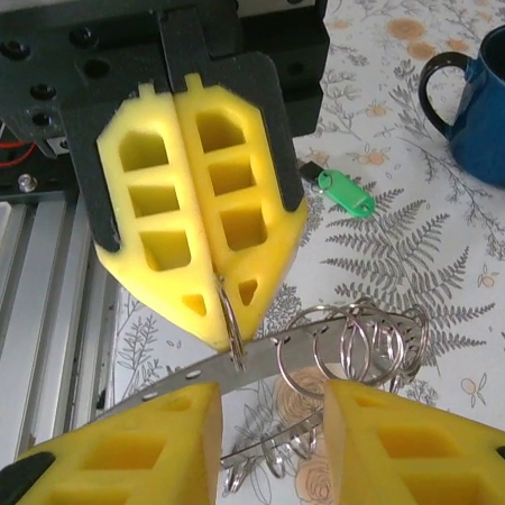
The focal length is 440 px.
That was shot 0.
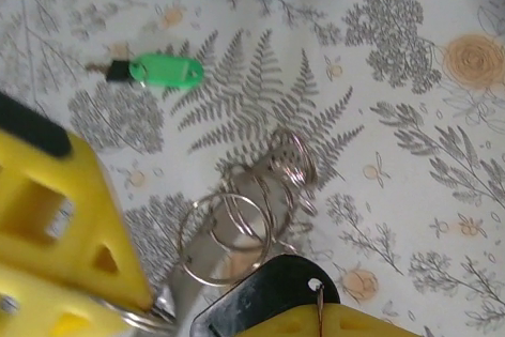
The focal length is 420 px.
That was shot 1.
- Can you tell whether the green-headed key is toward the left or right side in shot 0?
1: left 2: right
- 2
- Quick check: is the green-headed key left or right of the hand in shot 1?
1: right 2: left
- 2
